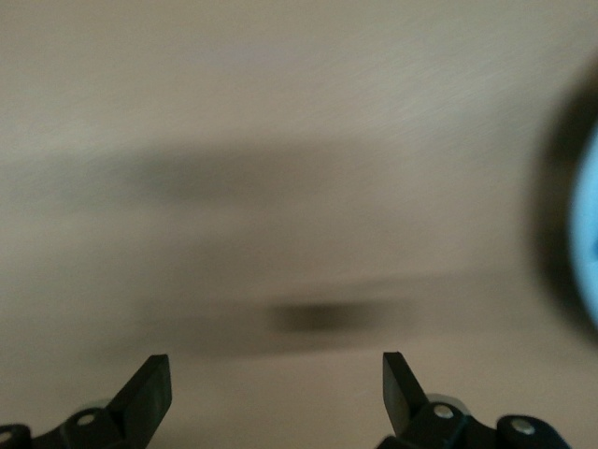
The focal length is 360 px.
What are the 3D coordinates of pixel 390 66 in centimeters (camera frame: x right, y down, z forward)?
(4.2, -7.5, 17.0)

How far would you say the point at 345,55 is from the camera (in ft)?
0.559

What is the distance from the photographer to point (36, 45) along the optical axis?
17.6 centimetres

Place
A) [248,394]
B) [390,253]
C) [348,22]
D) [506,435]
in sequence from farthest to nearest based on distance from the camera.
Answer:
[248,394] > [390,253] > [348,22] > [506,435]

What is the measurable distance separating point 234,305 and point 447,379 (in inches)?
5.06

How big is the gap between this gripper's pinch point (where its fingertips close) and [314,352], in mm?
48

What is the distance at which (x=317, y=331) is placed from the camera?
0.668 ft

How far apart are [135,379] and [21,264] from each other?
0.431 ft

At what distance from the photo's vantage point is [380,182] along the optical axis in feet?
0.601

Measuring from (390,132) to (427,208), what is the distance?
0.043 metres

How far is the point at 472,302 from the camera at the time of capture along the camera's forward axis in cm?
19.5

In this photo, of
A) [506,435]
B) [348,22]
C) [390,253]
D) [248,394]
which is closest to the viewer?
[506,435]

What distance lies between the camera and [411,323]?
7.85 inches

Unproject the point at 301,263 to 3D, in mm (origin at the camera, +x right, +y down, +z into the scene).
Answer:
(0, 20, 195)

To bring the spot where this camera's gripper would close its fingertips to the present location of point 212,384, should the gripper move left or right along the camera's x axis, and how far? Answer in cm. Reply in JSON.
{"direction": "left", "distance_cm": 4.2}

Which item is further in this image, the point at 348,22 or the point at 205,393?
the point at 205,393

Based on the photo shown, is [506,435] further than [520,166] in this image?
No

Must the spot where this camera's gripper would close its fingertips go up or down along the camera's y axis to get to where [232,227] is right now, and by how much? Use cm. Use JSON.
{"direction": "up", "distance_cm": 5.9}

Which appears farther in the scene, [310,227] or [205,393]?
[205,393]

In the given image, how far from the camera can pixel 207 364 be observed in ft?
0.694

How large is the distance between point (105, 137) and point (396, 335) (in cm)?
18.8

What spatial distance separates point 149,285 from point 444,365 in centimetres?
17.2

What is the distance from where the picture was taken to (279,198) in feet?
0.615

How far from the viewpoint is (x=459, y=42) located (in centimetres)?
16.7

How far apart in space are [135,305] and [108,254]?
0.032m

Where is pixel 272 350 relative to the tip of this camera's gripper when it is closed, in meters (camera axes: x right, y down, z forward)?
(-0.006, 0.012, 0.044)

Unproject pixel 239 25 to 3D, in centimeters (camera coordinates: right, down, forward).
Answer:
(-2.9, -9.4, 17.0)
